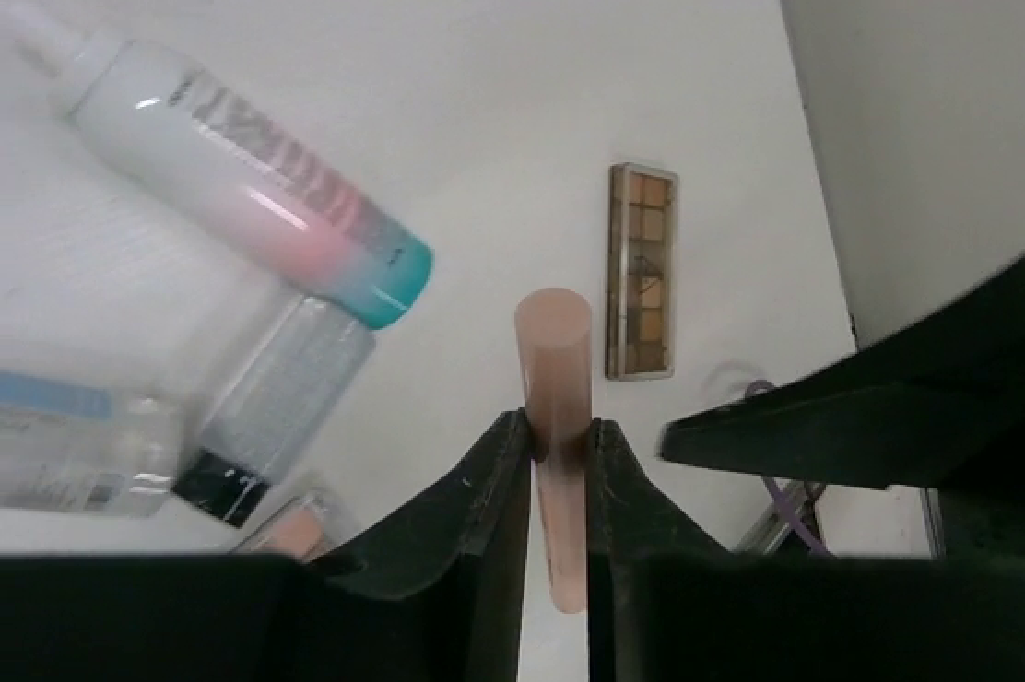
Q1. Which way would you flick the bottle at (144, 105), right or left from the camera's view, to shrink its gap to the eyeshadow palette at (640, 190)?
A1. right

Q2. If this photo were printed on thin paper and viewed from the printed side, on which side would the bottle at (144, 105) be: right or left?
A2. left

